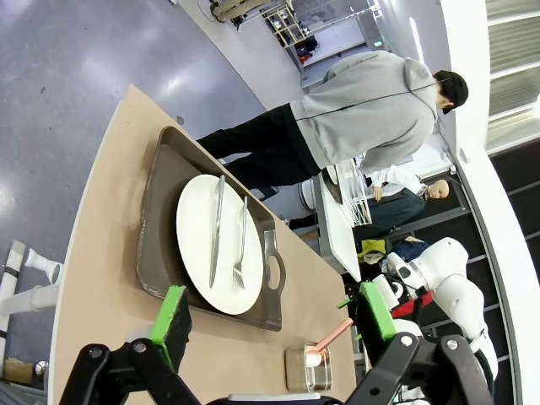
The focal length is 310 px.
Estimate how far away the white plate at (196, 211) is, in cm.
54.0
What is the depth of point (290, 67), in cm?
526.9
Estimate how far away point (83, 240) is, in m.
0.312
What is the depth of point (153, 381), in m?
0.079
